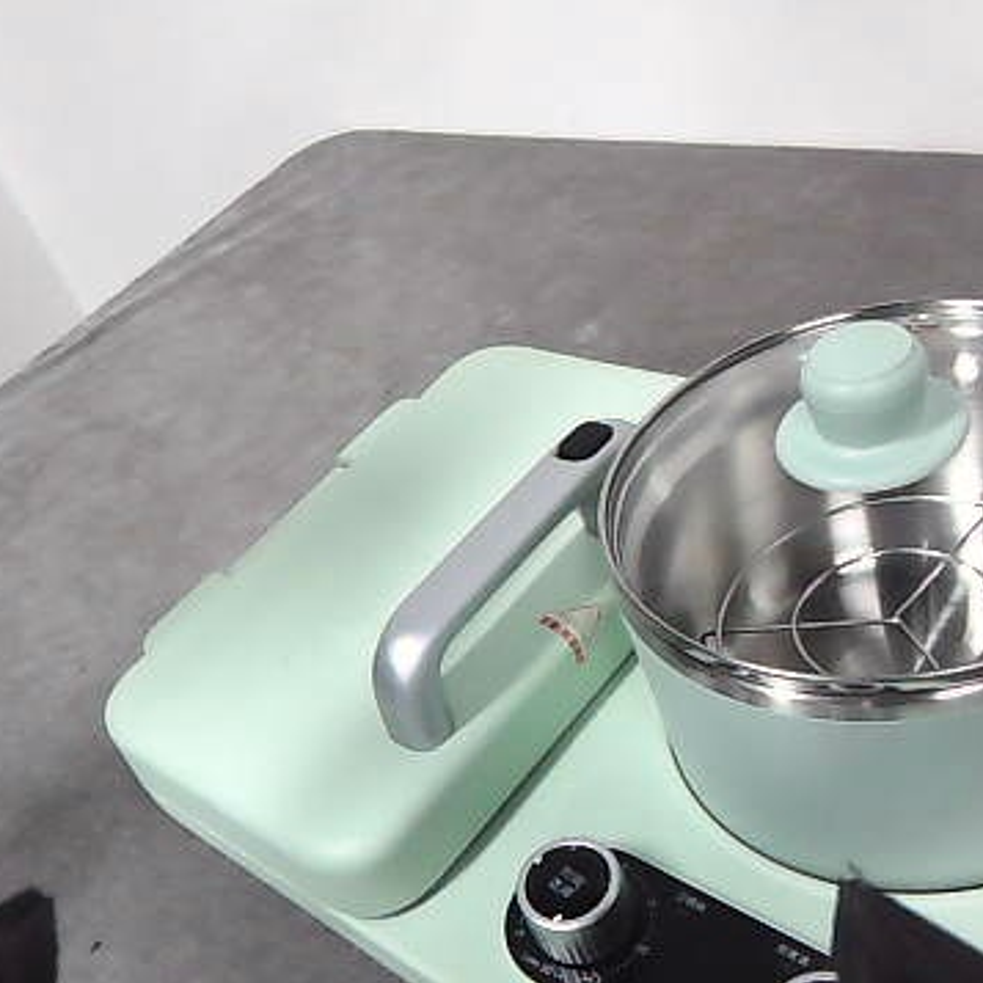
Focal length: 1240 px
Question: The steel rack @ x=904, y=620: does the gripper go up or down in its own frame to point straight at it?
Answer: Down

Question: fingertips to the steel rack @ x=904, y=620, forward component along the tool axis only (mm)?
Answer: 248 millimeters

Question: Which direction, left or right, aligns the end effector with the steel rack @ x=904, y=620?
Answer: Right

